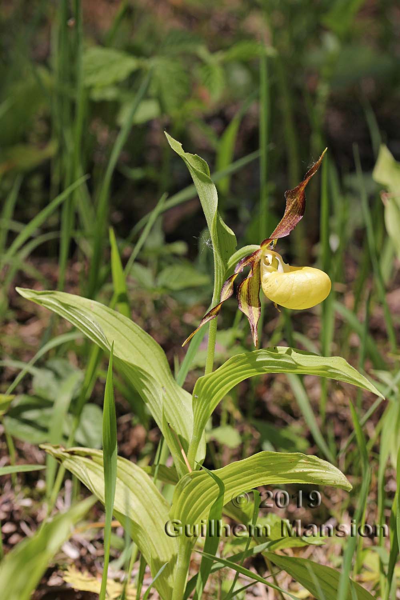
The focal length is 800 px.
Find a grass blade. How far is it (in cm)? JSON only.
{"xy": [108, 183], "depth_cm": 51.0}
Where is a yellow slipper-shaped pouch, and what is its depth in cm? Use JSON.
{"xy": [293, 283], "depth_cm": 35.3}
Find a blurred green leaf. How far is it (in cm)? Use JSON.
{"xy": [107, 66], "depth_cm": 59.4}
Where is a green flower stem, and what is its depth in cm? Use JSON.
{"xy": [211, 347], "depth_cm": 37.6}
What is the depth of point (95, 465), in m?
0.395
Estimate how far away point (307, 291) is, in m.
0.353
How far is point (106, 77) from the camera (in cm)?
58.5
